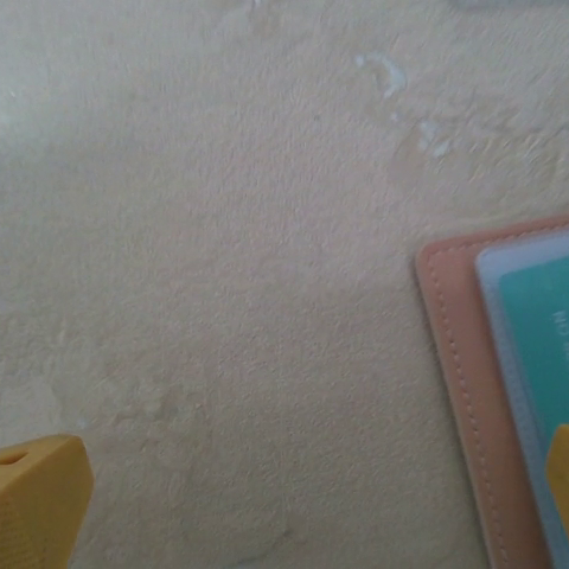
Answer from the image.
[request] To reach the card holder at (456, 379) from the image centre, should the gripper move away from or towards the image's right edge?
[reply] towards
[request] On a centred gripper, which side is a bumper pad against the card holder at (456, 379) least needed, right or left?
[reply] left
